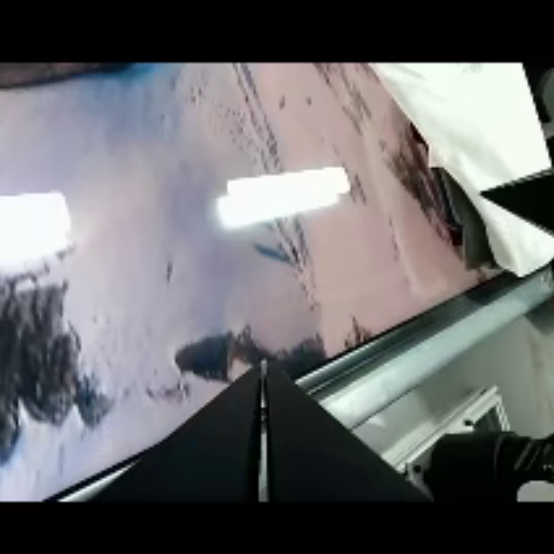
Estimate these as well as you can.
**Question:** I want to know how far the spot at x=202, y=223 is from the camera. [inches] Number only.
**Answer:** 20.4

**Question:** I want to know how far the spot at x=124, y=145 is from the camera. [inches] Number only.
**Answer:** 18.7

**Question:** I want to know how far the spot at x=484, y=312 is from the camera. [inches] Number only.
**Answer:** 33.6

**Question:** I want to know how far the spot at x=121, y=393 is from the camera. [inches] Number only.
**Answer:** 16.8

**Question:** I want to know how far the spot at x=142, y=437 is from the camera. [inches] Number only.
**Answer:** 17.0

